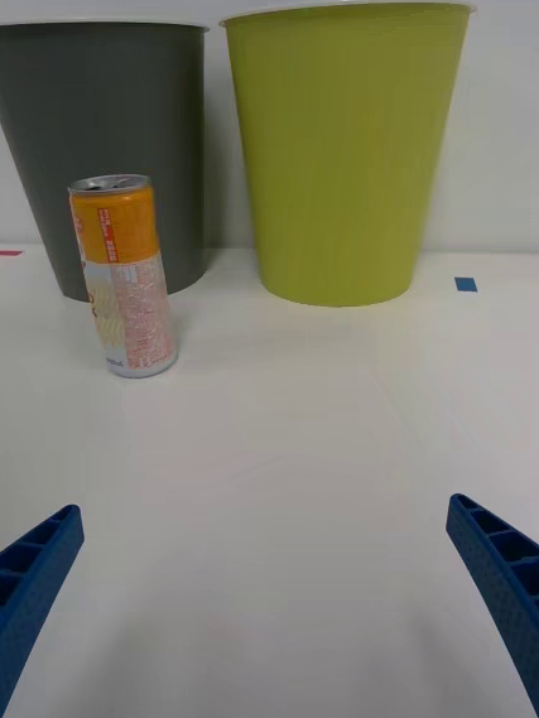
Could you estimate how far the light green bin seen at [346, 149] is from the camera (centimeters)?
About 38.9 centimeters.
How much more distant than the gray bin seen at [97, 144] is the spot at [39, 302] (centimeters)?
About 9.2 centimeters.
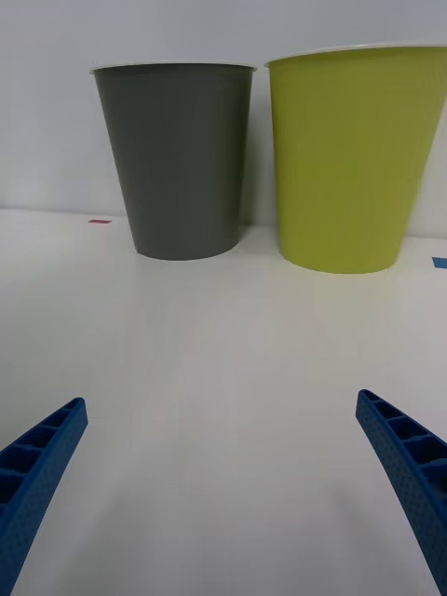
Could you estimate how far the gray bin seen at [177, 157] is from the camera (centimeters)?
About 43.1 centimeters.
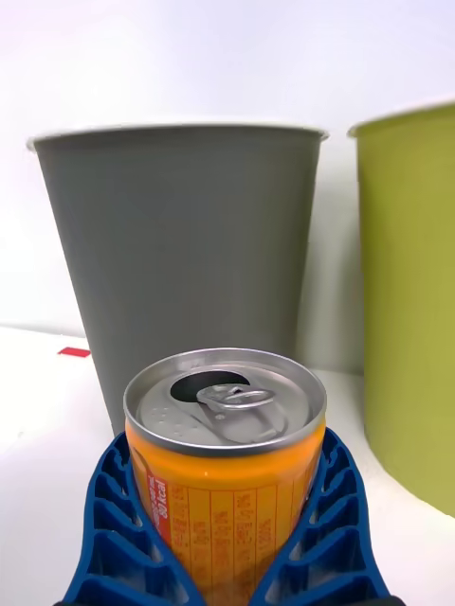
Could you estimate how far the spot at [109, 35] is from the camera (centimeters)?
About 37.4 centimeters.
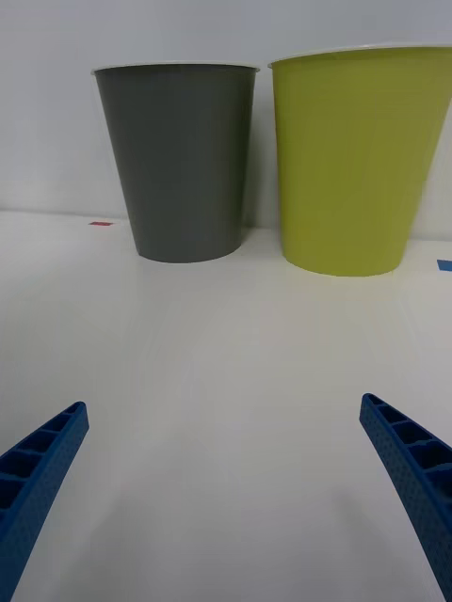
Could you estimate how far the gray bin seen at [180, 161] is from the camera (centimeters)?
About 43.2 centimeters.
